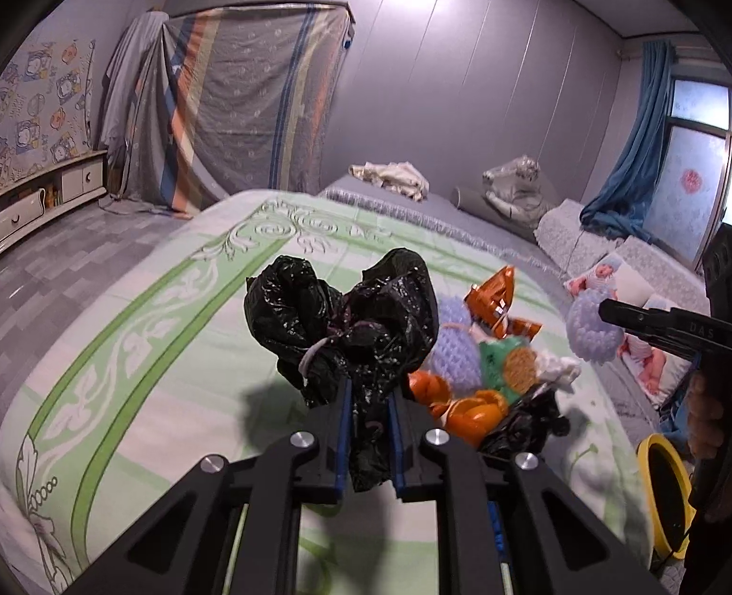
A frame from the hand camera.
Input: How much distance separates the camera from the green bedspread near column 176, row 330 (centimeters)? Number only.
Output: 22.7
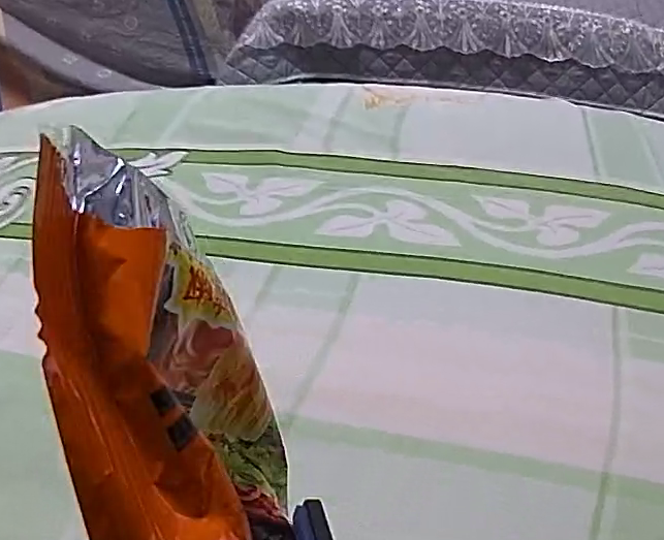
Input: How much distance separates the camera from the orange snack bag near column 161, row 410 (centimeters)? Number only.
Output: 8.0
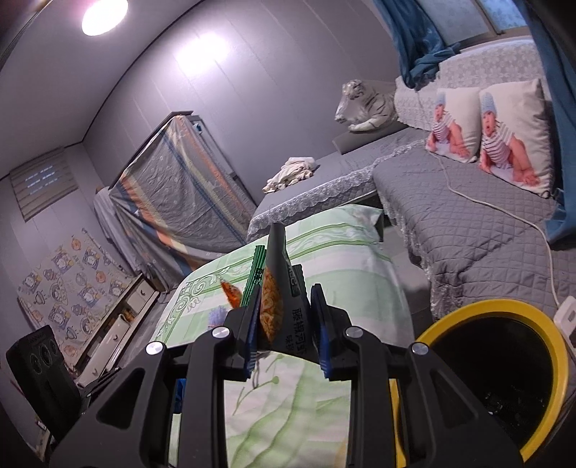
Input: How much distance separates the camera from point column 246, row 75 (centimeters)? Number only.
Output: 186.8
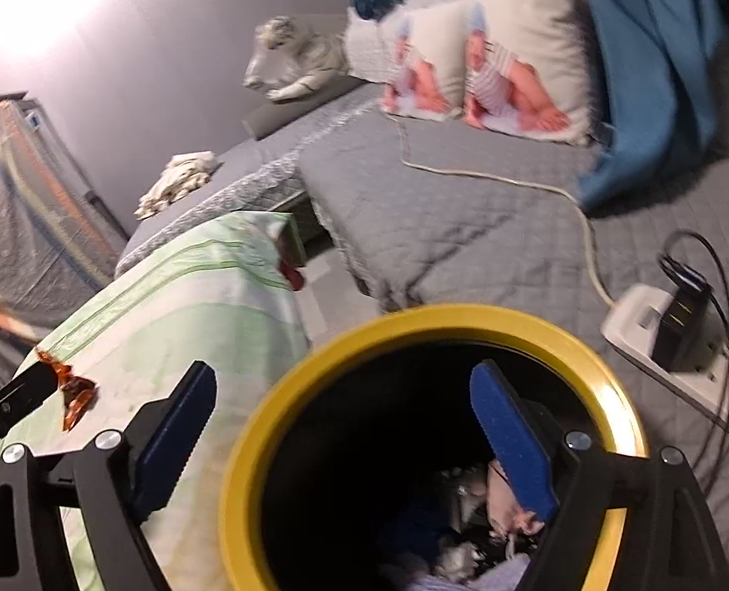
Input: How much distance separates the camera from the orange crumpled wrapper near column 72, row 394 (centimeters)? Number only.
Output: 36.8
